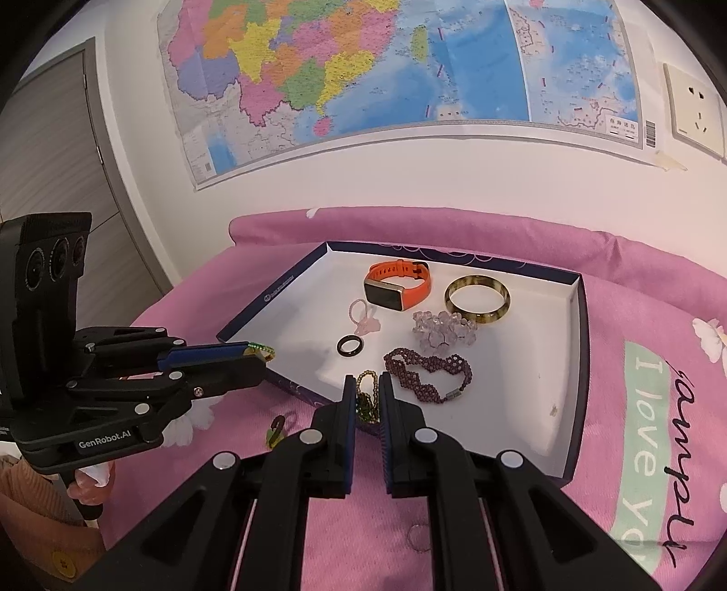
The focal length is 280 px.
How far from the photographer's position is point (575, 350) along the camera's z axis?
16.7 centimetres

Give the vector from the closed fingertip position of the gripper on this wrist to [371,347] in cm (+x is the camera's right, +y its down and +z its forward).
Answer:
(0.4, -0.9, 10.2)

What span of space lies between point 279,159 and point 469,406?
0.466 m

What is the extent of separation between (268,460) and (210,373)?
0.076 metres

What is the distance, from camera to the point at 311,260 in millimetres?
333

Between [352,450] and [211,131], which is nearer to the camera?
[352,450]

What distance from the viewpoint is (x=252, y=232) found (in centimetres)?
53.4

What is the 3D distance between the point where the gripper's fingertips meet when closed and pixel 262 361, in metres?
0.057

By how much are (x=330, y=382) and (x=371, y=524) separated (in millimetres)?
113

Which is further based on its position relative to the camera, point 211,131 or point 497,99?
point 211,131

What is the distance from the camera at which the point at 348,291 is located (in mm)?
299

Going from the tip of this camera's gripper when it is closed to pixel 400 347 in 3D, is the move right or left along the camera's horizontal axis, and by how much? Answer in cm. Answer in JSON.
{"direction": "right", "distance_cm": 2.6}

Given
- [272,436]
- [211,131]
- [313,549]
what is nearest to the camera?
[313,549]

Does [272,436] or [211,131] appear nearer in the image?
[272,436]

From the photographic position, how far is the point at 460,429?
0.159 m

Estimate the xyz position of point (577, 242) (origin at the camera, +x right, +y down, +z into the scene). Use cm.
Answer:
(23.3, -7.9, 23.4)

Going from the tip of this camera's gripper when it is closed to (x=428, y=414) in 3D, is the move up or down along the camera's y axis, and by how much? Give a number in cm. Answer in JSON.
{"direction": "down", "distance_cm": 3.0}

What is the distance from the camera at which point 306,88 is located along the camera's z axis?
0.297 m

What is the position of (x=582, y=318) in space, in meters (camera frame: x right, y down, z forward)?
(0.168, 0.003, 0.168)

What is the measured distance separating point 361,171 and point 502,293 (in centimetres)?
25.5

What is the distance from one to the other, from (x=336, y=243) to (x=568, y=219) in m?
0.285

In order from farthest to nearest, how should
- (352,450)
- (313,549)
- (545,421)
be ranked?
(545,421) > (313,549) > (352,450)

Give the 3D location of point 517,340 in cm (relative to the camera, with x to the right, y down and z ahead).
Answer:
(12.2, 2.0, 19.8)

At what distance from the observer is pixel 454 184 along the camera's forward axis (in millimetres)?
301

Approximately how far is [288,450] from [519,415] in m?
0.150

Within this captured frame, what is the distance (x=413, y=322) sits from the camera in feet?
0.795

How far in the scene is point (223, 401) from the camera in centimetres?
21.9
